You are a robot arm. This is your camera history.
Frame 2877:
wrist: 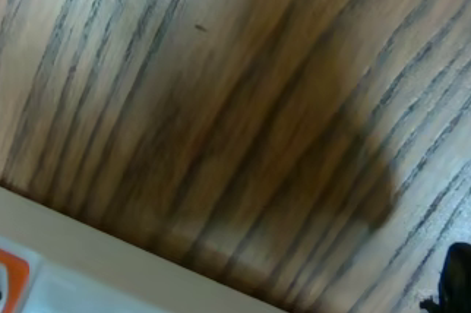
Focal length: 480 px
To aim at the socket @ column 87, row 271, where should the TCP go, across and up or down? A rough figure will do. The move is 1 inch left and 0 inches down.
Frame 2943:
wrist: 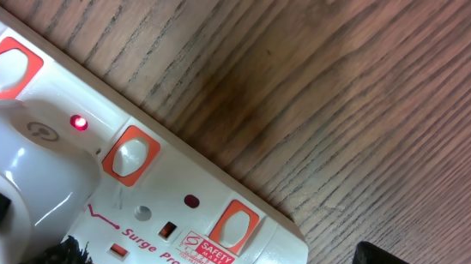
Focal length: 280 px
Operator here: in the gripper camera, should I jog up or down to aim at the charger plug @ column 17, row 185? Go up.
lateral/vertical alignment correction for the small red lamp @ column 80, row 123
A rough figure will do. Shift 2 inches left and 1 inch up.
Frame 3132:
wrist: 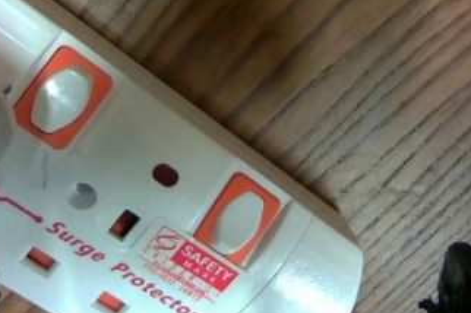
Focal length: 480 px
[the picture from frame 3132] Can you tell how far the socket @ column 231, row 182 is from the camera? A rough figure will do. 5 inches or so.
